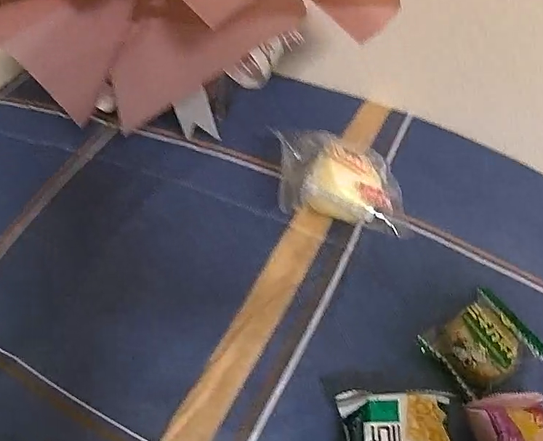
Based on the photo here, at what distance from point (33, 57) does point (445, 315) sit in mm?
305

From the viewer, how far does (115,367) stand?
0.798ft

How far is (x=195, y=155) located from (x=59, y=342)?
0.613 feet

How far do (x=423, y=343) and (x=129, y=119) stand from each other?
9.24 inches

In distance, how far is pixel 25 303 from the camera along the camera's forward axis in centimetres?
27.0

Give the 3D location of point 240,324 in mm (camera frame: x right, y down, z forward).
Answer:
(-19, 63, 267)

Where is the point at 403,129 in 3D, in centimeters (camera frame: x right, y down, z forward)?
(12.4, -9.2, 41.2)

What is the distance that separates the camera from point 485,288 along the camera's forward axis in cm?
29.1

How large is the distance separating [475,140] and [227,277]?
0.962 feet

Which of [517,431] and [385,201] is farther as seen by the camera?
[385,201]

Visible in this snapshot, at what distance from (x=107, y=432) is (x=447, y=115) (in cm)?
40.2

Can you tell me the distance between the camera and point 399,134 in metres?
0.407

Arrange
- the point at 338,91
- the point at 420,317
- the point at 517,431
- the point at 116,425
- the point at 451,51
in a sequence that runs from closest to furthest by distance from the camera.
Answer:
the point at 517,431 → the point at 116,425 → the point at 420,317 → the point at 451,51 → the point at 338,91

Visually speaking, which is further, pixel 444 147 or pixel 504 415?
pixel 444 147

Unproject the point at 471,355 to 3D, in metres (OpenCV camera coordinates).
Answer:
(0.121, 0.075, 0.241)

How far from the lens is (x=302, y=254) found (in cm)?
30.4

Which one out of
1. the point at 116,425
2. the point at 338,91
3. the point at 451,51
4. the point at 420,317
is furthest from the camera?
the point at 338,91

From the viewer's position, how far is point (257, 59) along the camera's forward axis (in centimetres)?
28.6

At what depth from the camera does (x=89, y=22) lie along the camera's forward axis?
9.60 inches

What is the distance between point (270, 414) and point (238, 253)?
0.114 m

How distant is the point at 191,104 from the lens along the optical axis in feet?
1.116

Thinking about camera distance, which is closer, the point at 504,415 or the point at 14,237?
the point at 504,415

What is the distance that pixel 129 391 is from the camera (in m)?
0.233
